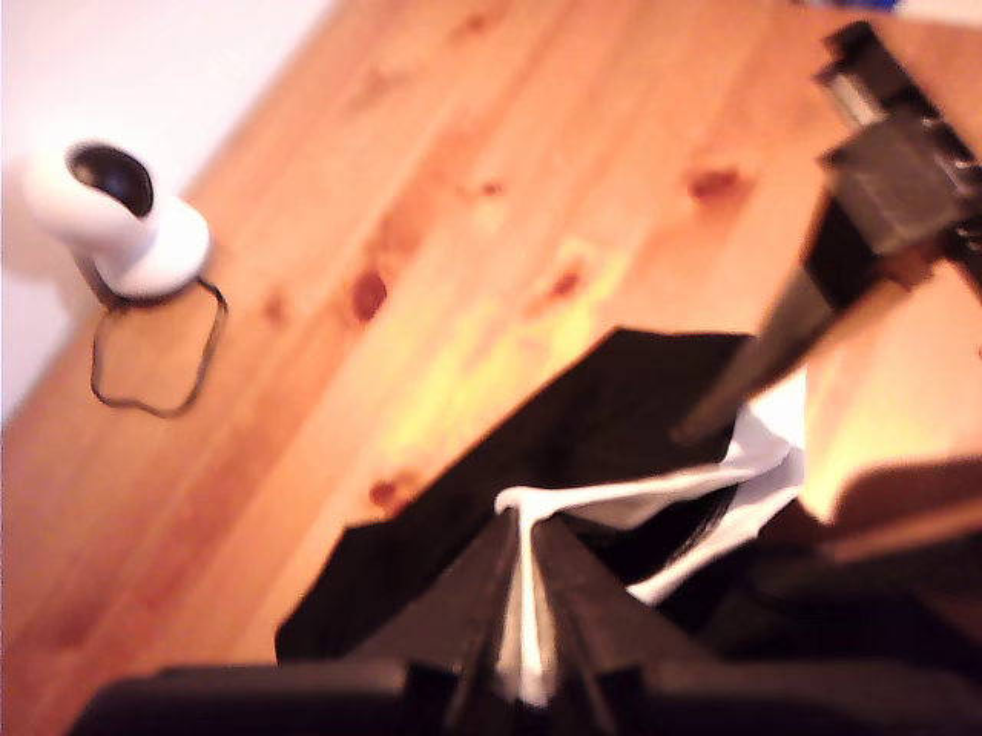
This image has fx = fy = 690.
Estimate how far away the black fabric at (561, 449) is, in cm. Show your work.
Physical size ≈ 23.6 cm
Edge pixels: (319, 575), (721, 367)
Size in the image = √((721 - 319)² + (575 - 367)²) = 453 px
Depth = focal length · physical size / size in the image = 690 · 23.6 / 453 = 35.9 cm
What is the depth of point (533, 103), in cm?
49.9
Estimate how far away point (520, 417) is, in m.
0.39
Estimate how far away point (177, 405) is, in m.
0.48
